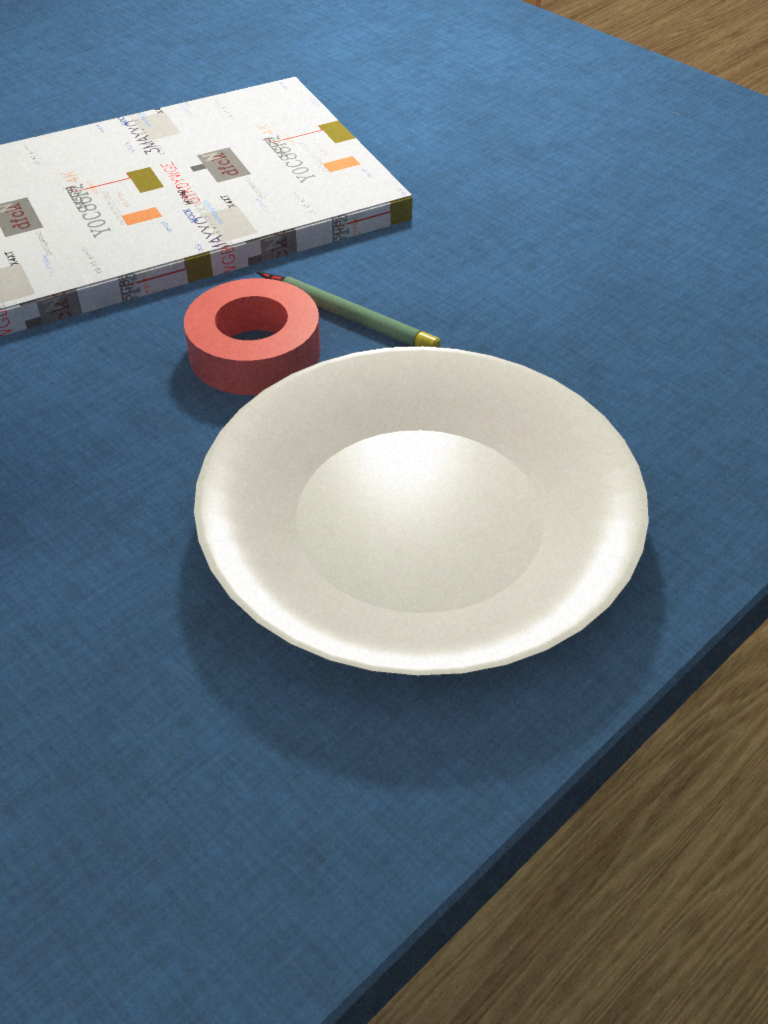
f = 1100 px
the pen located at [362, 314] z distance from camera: 504 mm
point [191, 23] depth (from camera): 734 mm
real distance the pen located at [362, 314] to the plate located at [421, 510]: 122 mm
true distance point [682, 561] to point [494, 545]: 70 mm
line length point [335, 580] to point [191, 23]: 495 mm
